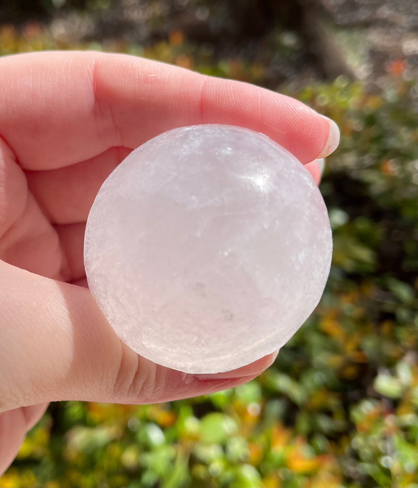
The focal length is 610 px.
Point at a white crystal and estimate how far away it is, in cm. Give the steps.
Pixel: (207, 248)
Edges: (125, 341), (291, 154)
Apparent span = √((291 - 125)² + (341 - 154)²) = 250 px
Physical span ≈ 5.0 cm
Distance = focal length × physical span / apparent span = 610 × 5.0 / 250 = 12.2 cm
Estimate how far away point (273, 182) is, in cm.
12.5
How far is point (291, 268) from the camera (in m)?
0.122
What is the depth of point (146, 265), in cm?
11.8
